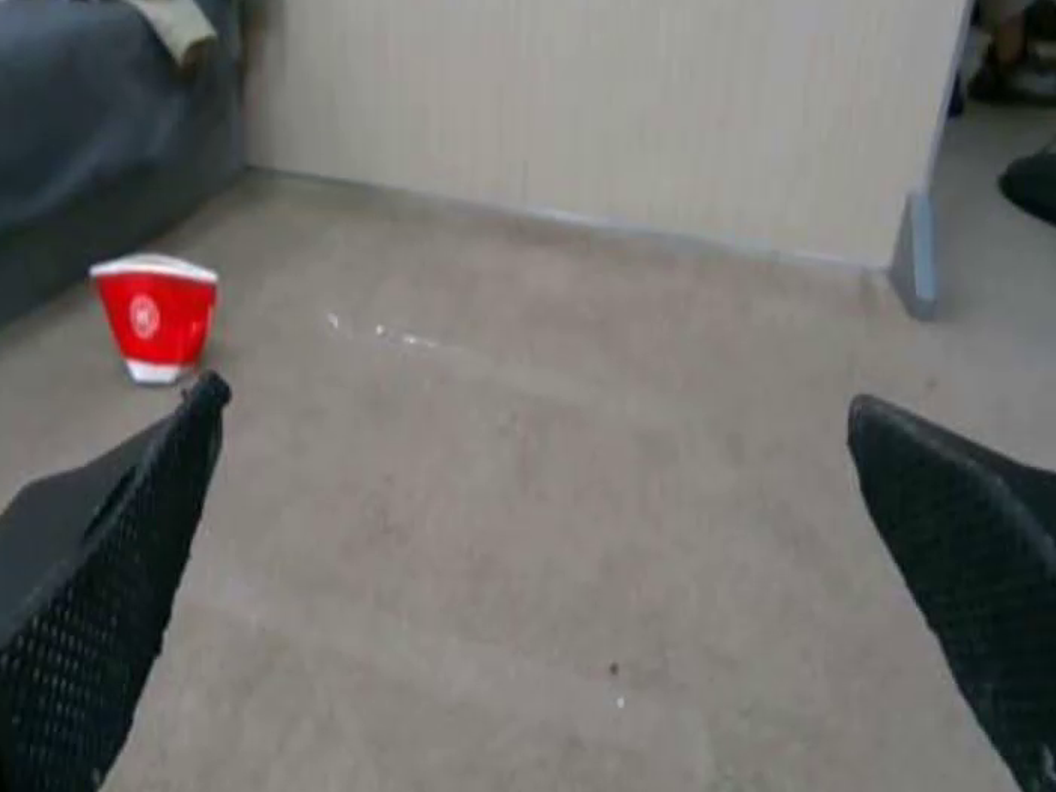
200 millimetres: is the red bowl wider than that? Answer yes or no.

no

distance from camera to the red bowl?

859 millimetres

